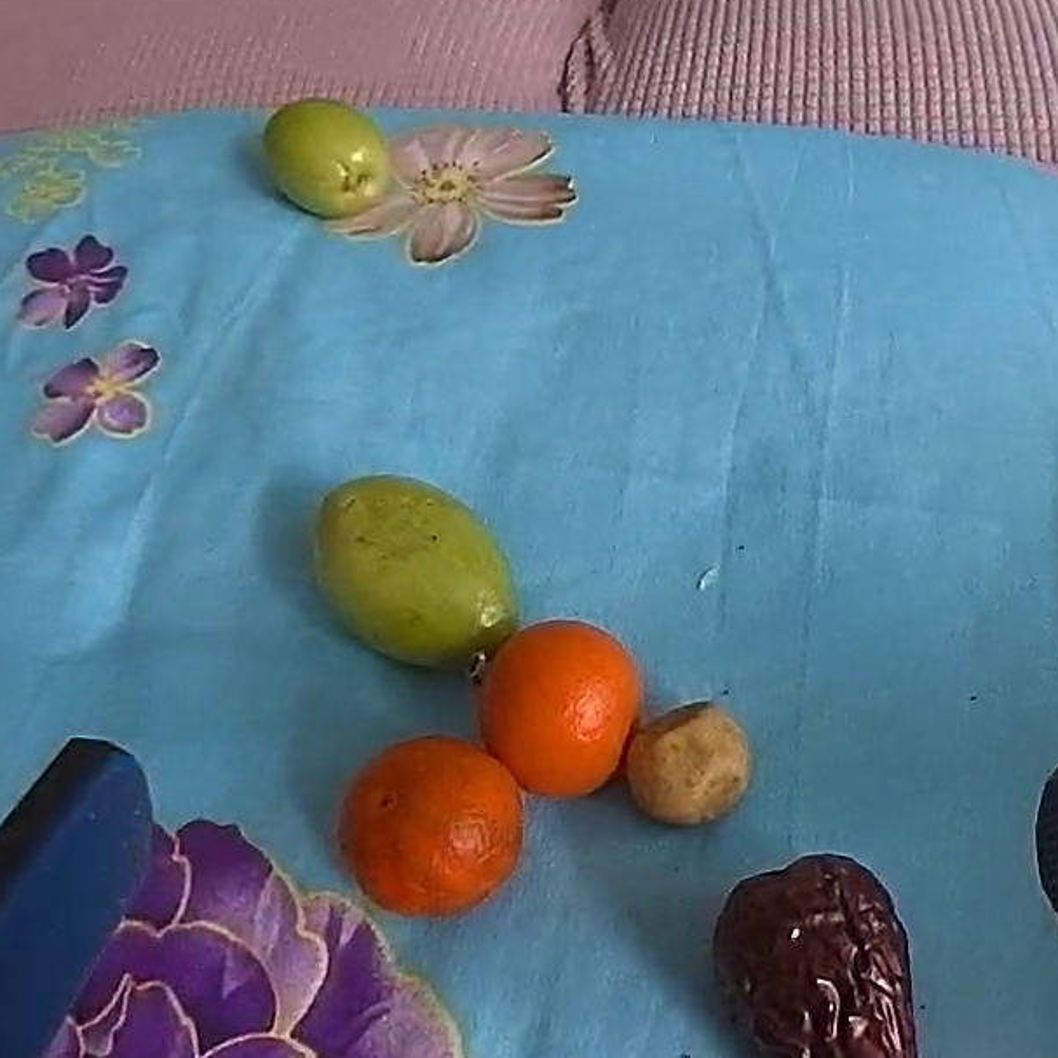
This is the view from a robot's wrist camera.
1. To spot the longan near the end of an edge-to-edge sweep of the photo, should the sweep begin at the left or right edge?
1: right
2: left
2
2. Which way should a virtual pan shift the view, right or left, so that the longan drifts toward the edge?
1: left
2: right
1
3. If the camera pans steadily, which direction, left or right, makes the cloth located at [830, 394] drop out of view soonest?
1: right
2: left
2
